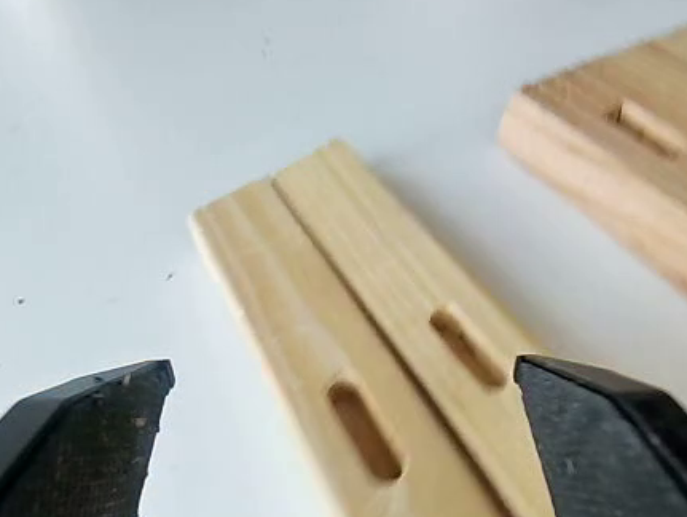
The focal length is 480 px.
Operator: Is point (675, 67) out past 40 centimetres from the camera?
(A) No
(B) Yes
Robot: (A)
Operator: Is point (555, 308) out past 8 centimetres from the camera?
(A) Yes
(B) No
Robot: (A)
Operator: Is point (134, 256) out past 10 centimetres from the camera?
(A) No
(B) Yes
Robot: (B)
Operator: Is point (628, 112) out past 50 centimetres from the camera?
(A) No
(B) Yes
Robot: (A)
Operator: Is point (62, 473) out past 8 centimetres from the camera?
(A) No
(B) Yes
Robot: (A)
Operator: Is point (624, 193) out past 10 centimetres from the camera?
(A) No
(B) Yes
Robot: (B)
